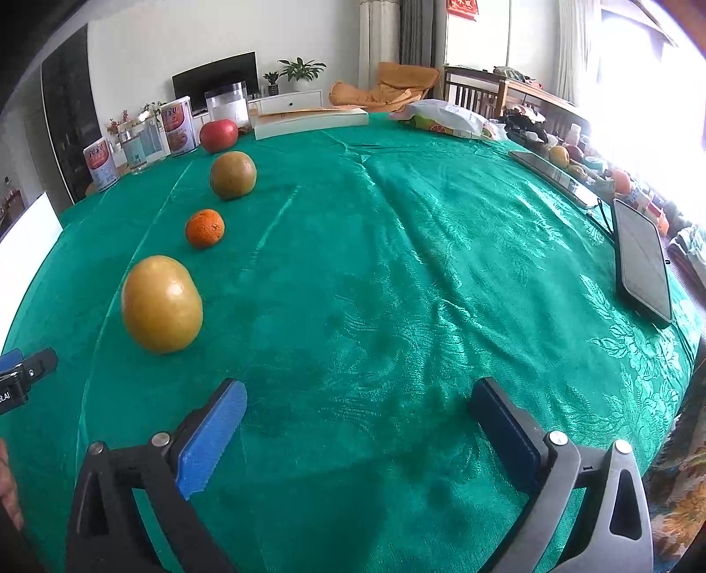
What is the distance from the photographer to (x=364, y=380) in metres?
0.117

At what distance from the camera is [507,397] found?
85mm

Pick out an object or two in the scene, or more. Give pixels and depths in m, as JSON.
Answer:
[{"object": "large yellow fruit", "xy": [162, 304], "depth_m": 0.100}, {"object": "green-brown fruit", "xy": [233, 174], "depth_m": 0.213}, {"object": "flat white box", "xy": [311, 120], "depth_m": 0.394}, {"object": "green tablecloth", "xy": [397, 247], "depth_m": 0.177}, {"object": "red apple", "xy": [219, 135], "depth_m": 0.335}, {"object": "snack bag", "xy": [446, 118], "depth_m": 0.365}]

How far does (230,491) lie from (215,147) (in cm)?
46.4

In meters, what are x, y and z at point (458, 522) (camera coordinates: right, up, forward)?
(0.039, -0.085, 0.074)

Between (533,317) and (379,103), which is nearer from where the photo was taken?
(533,317)

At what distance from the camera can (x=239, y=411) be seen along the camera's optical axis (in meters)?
0.098

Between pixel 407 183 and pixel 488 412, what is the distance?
220mm

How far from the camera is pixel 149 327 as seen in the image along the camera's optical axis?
100 mm

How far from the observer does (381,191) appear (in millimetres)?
230

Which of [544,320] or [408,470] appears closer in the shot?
[408,470]

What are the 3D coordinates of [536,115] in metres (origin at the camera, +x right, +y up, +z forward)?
(1.258, 1.316, 1.246)

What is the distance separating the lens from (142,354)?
12.2cm

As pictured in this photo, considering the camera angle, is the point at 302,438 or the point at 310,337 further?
the point at 310,337

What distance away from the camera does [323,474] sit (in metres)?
0.090

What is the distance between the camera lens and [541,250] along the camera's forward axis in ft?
0.584

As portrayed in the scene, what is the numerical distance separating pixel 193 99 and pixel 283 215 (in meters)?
2.956

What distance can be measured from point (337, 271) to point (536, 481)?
0.474ft
